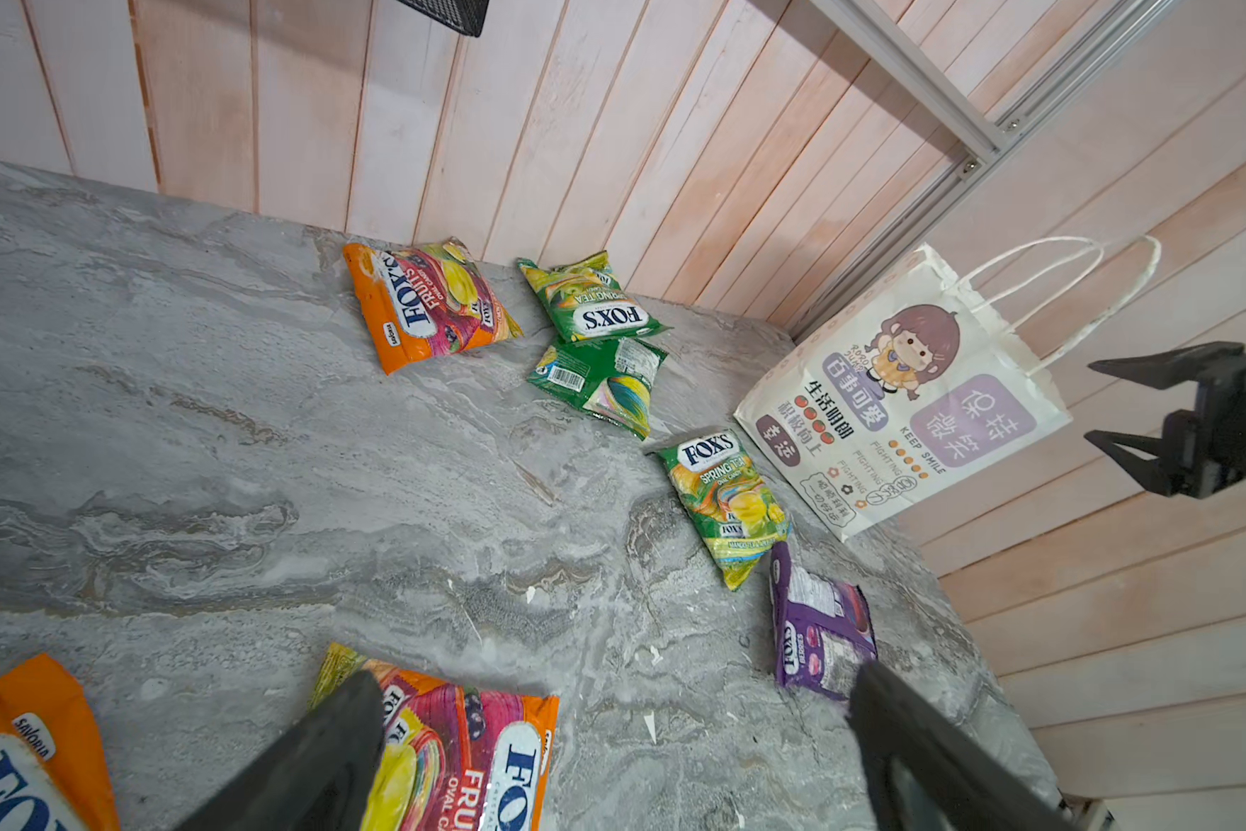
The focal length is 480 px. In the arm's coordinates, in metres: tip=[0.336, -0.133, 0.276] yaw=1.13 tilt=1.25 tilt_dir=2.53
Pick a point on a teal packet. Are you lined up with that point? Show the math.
Teal packet: at (598, 375)
Where the gripper would land, going straight down: (404, 815)
Gap right in the image ≈ 0.100 m
Gap up in the image ≈ 0.353 m
Image right, in the arm's axes = (cos(yaw), sin(yaw)) = (cos(1.13), sin(1.13)) = (0.427, 0.904)
Image up, in the arm's axes = (-sin(yaw), cos(yaw)) = (-0.904, 0.427)
Move = gap right * image right + gap up * image up = 0.100 * (0.427, 0.904) + 0.353 * (-0.904, 0.427) = (-0.276, 0.241) m
New position = tip + move = (0.336, -0.133) + (-0.276, 0.241) = (0.060, 0.108) m
Length of the move = sqrt((-0.276)^2 + 0.241^2) = 0.366 m
Lined up (within 0.02 m)? 0.366 >= 0.02, so no
